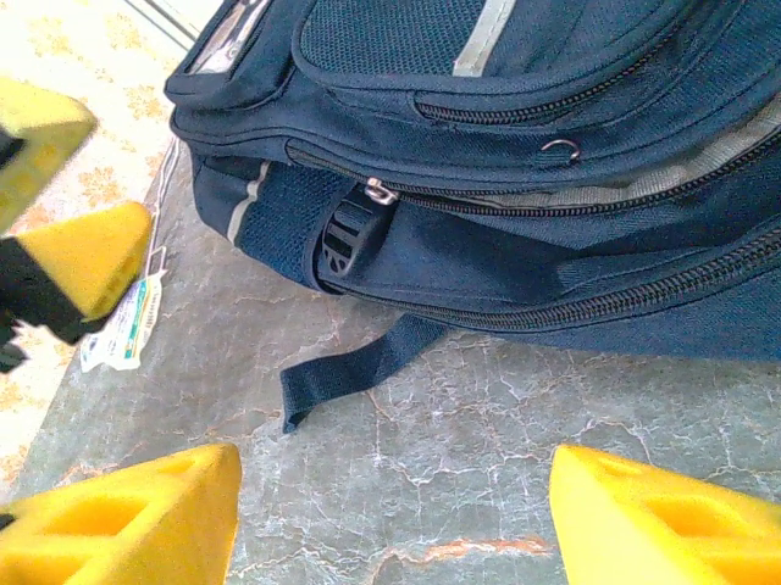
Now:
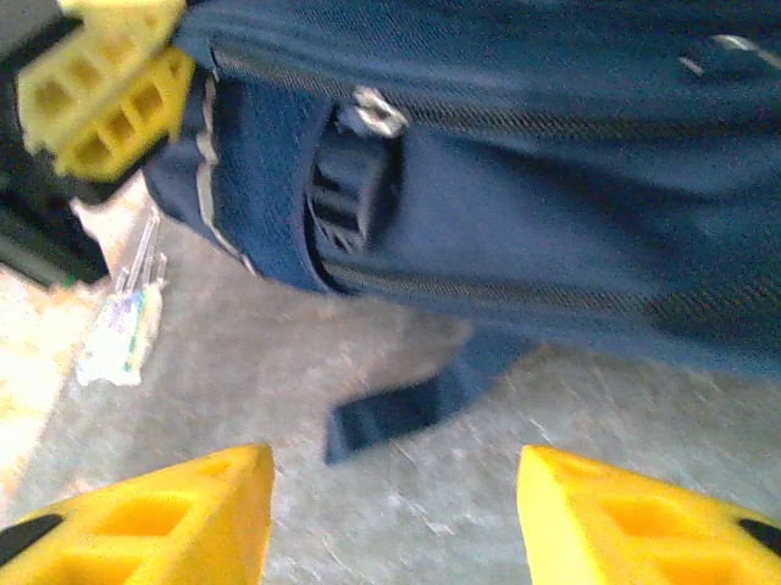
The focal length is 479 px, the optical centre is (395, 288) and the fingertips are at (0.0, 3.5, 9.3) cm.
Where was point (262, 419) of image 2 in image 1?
[258, 395]
